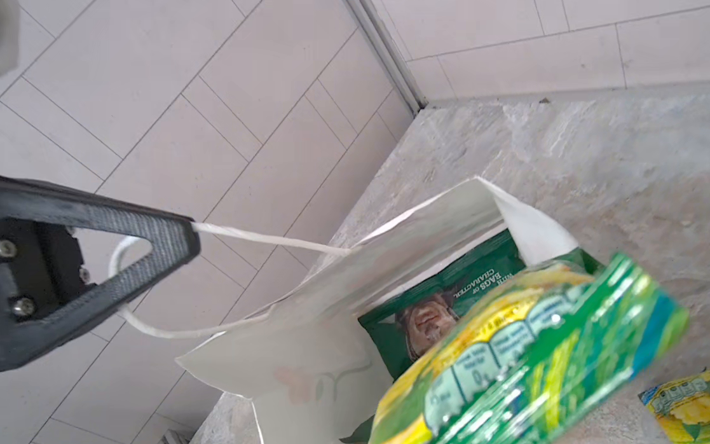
**Question:** What distance separates the spot at pixel (218, 186) from the spot at pixel (178, 233) (cm)? Roughly is fine. Reply in plain English.
**Answer:** A straight line from the spot at pixel (218, 186) to the spot at pixel (178, 233) would be 56 centimetres long.

**Question:** What distance separates the spot at pixel (210, 342) from the spot at pixel (113, 301) (cm)? Roughly is fine. Reply in plain English.
**Answer:** A straight line from the spot at pixel (210, 342) to the spot at pixel (113, 301) would be 8 centimetres long.

**Question:** What distance separates the spot at pixel (436, 438) from the spot at pixel (457, 258) (cm)? Roughly is fine. Reply in plain English.
**Answer:** A straight line from the spot at pixel (436, 438) to the spot at pixel (457, 258) would be 37 centimetres long.

**Question:** Estimate the distance between the camera and the spot at pixel (457, 258). (in cm) Roughly is fine. Reply in plain English.
**Answer:** The estimated depth of the spot at pixel (457, 258) from the camera is 44 centimetres.

**Question:** Estimate how far from the lens the spot at pixel (218, 186) is. (in cm) Roughly is fine. Reply in plain English.
**Answer:** The photo places the spot at pixel (218, 186) at a depth of 72 centimetres.

**Question:** Guess how far the spot at pixel (210, 342) is from the lens. (in cm) Roughly is fine. Reply in plain English.
**Answer:** Seen from the camera, the spot at pixel (210, 342) lies at a depth of 25 centimetres.

